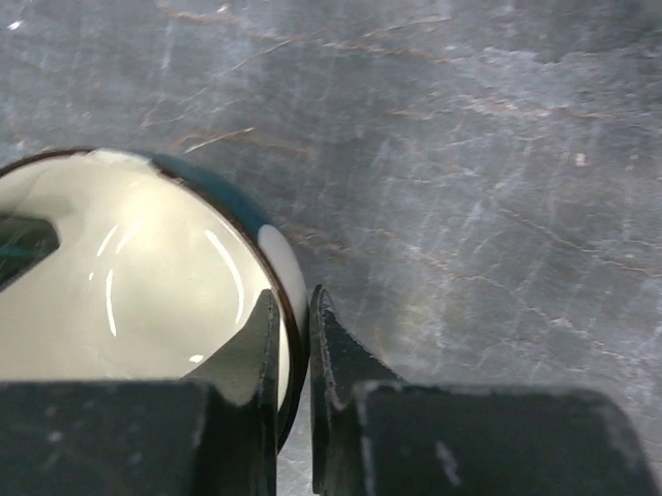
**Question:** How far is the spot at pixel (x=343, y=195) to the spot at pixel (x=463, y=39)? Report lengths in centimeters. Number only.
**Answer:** 8.3

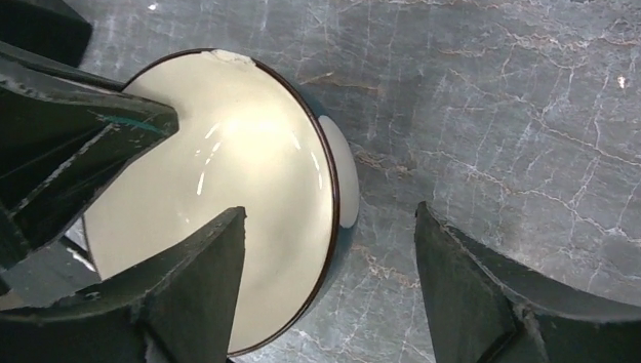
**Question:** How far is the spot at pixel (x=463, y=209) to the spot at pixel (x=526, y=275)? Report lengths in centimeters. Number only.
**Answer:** 13.3

